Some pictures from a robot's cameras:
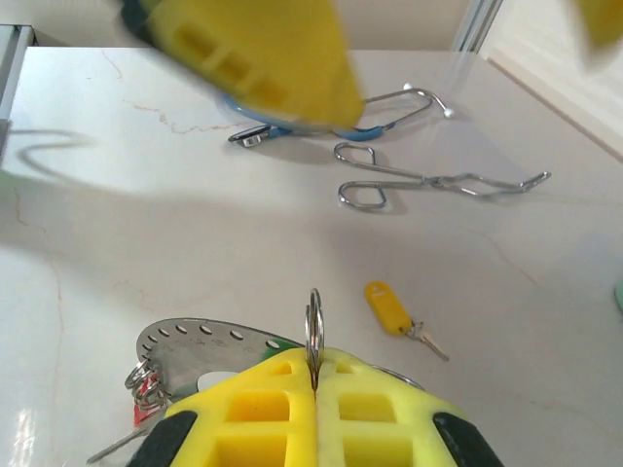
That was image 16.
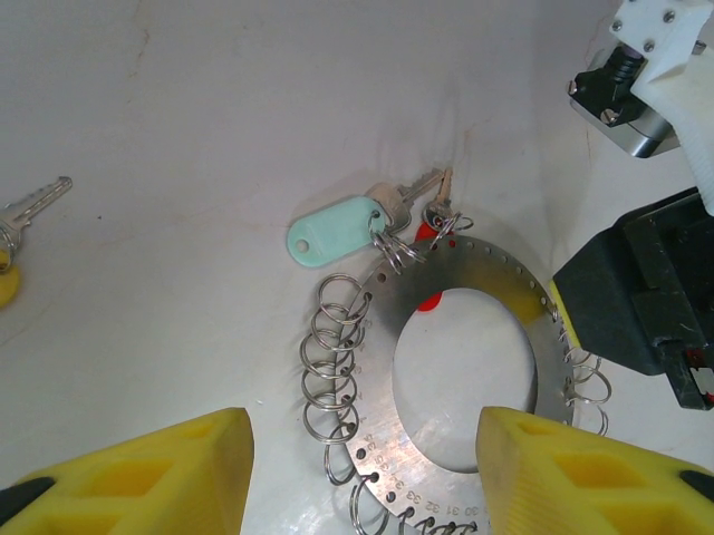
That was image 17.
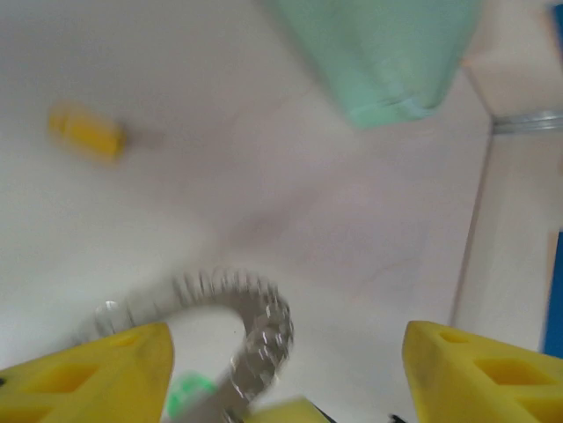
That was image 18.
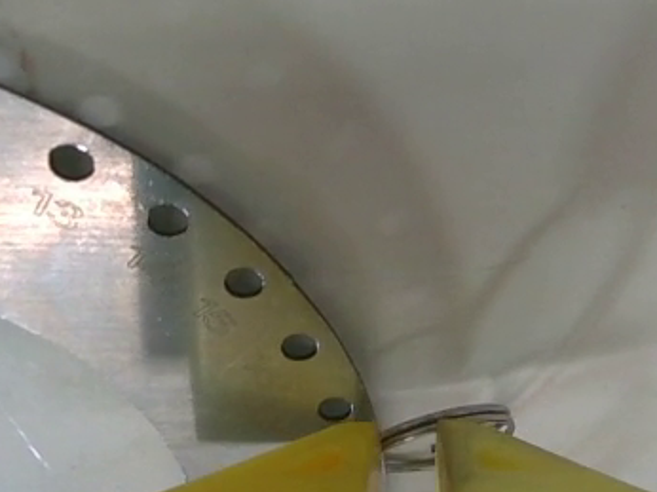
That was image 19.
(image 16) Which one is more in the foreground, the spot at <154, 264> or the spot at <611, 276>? the spot at <154, 264>
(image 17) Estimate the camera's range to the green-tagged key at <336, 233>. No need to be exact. 20 cm
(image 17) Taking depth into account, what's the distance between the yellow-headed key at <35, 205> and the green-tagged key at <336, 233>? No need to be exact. 11 cm
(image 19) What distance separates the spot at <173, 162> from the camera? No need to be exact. 8 cm
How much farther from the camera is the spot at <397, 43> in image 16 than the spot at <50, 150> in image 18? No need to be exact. 48 cm
